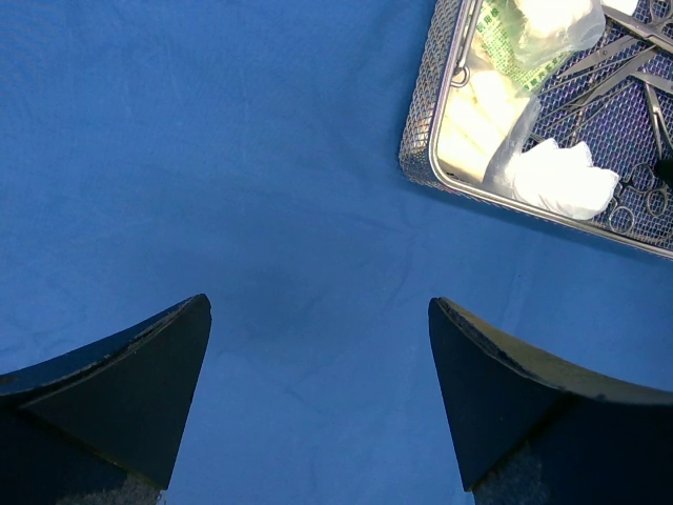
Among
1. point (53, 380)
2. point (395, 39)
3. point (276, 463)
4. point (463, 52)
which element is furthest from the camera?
point (276, 463)

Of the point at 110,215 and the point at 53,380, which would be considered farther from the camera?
the point at 110,215

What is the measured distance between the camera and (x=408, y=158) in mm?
316

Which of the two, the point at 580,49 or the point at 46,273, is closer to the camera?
the point at 46,273

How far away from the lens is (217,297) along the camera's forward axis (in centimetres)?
31.9

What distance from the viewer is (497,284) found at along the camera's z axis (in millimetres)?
381

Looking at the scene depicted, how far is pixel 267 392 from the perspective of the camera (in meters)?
0.342

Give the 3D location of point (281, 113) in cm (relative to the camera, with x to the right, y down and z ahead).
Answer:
(-4.0, -10.8, 30.9)

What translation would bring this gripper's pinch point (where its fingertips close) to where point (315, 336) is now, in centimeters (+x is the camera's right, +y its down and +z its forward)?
(-1.0, 4.8, 19.5)

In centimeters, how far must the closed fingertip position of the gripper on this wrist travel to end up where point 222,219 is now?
18.5

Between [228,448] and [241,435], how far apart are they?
15mm

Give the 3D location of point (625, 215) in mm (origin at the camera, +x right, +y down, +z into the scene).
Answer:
(284, -41, 399)

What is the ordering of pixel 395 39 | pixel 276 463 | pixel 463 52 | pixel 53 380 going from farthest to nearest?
pixel 276 463 > pixel 395 39 > pixel 463 52 > pixel 53 380

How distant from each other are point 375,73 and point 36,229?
0.891 feet

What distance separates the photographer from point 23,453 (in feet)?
0.201

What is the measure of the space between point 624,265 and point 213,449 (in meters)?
0.429

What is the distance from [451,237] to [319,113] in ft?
0.505

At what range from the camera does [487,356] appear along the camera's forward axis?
0.094 meters

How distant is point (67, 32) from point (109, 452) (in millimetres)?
293

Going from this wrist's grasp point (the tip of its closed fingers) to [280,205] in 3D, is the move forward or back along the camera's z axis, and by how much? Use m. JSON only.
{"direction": "forward", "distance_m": 0.170}

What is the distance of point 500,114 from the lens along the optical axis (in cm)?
32.2

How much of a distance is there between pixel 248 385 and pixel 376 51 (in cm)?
28.4

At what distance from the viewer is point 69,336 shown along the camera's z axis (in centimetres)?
29.7

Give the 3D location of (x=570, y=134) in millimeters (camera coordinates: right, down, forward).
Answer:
(212, -111, 368)

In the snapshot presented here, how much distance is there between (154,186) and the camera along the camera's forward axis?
0.970ft

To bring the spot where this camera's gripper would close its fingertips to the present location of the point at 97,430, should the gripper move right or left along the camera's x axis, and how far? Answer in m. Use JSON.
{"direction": "left", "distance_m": 0.041}

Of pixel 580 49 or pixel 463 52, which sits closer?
pixel 463 52
